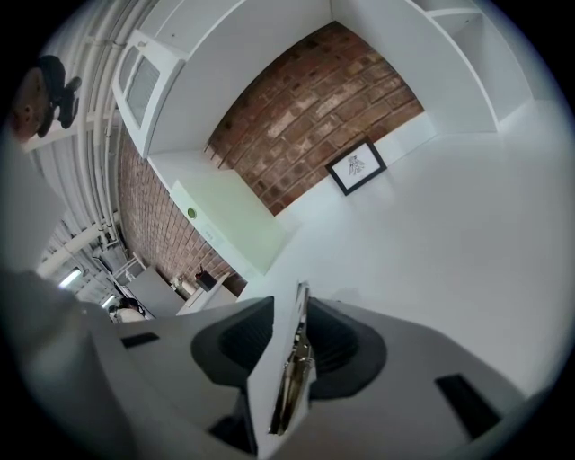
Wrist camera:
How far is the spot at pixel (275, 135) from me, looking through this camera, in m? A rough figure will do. 0.44 m
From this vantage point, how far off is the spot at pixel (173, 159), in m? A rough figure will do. 0.33 m
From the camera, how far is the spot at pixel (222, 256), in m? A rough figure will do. 0.32 m
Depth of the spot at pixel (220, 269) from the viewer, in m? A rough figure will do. 0.96 m
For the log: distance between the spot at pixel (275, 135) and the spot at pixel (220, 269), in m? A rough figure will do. 0.96 m
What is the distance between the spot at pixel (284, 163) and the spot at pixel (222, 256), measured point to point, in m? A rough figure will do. 0.40 m
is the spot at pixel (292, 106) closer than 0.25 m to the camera nope
